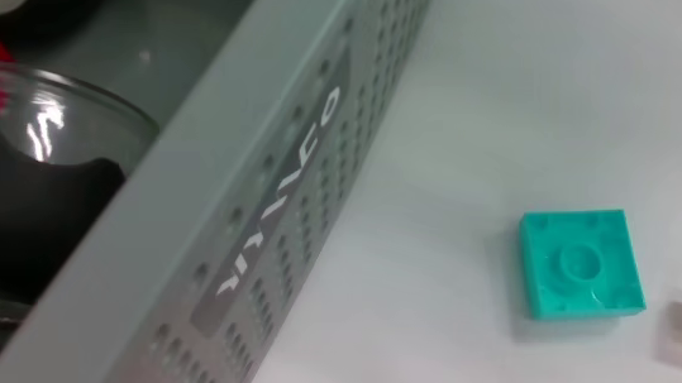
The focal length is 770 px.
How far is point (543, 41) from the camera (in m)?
0.280
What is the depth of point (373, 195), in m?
0.251
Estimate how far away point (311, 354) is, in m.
0.229
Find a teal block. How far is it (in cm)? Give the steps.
Pixel: (577, 253)
Edge pixels: (524, 266), (634, 262)
Size in pixels = √((634 − 524)² + (266 − 262)²) = 110 px
Real size ≈ 3.3 cm
Distance = focal length × real size / size in pixels = 770 × 3.3 / 110 = 23.1 cm
